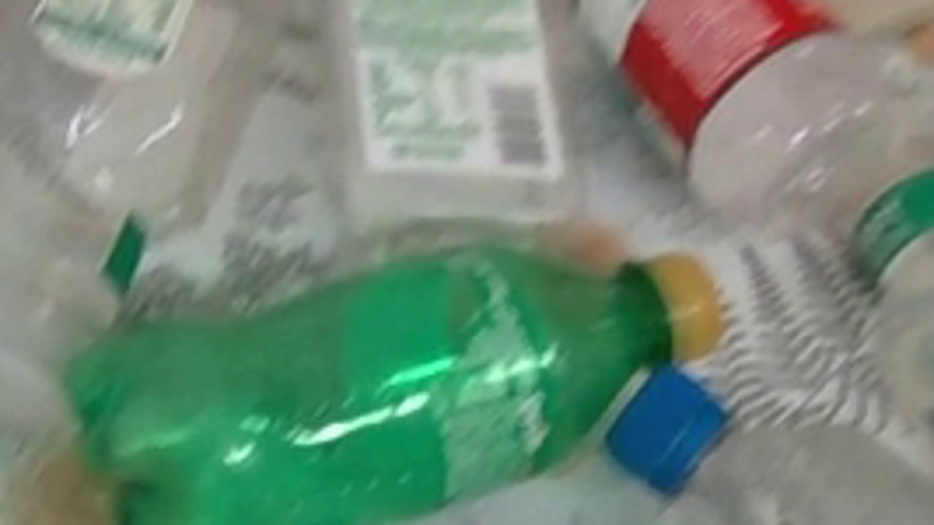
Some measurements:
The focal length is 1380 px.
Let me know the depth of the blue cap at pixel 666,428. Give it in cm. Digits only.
34.7
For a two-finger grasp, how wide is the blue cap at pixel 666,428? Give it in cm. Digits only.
2.4
